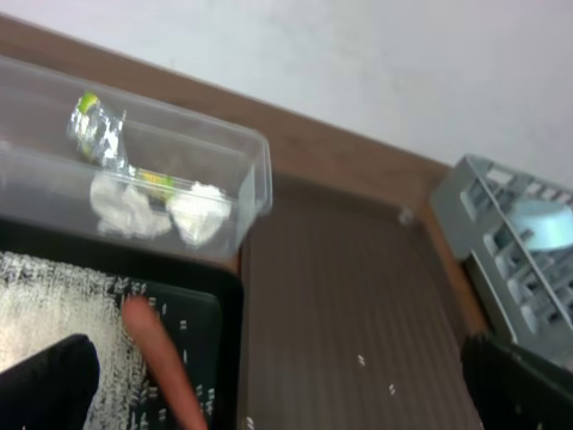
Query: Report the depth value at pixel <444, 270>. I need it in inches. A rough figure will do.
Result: 22
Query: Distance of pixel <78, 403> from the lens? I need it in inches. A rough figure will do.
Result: 3
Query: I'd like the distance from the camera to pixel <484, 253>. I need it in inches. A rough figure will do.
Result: 22
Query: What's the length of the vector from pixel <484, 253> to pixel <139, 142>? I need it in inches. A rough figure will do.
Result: 19
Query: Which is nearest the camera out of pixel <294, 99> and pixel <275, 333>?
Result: pixel <275, 333>
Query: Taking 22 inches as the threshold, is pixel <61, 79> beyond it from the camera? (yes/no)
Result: No
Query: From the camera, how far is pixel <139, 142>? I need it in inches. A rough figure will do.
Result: 18
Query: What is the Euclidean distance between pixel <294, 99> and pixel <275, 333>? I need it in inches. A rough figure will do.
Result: 19
